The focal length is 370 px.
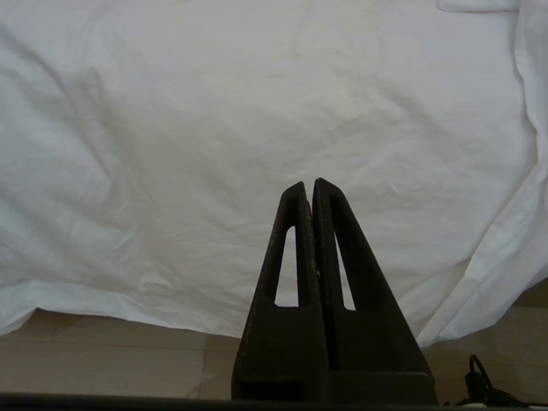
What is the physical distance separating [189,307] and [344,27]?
1.360 ft

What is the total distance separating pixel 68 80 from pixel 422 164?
375 millimetres

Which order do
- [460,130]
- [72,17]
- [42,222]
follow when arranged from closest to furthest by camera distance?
[460,130] → [72,17] → [42,222]

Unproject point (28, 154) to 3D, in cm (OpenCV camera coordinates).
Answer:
(-27.9, -5.8, 42.6)

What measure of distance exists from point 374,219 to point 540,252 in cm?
15.7

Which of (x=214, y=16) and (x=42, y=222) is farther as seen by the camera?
(x=42, y=222)

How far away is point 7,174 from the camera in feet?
1.43

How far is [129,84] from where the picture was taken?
15.06 inches

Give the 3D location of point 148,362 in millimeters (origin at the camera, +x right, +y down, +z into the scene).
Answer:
(-259, 323, 766)

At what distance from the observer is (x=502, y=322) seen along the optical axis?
80.0 cm

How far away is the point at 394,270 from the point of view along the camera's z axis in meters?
0.41

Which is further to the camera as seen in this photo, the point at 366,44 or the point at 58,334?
the point at 58,334

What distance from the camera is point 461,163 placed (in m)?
0.37

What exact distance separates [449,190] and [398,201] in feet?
0.17

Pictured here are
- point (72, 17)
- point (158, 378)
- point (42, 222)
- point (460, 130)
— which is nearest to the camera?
point (460, 130)

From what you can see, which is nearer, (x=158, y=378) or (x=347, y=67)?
(x=347, y=67)

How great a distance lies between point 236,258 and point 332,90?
216 millimetres

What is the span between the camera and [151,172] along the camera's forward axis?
1.352 ft

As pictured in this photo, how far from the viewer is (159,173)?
411mm

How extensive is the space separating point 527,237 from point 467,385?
501 mm

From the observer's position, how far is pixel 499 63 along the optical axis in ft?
1.24

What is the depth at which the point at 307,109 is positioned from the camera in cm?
37.6

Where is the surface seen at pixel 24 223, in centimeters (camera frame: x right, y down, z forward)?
(-31.1, 2.2, 46.7)
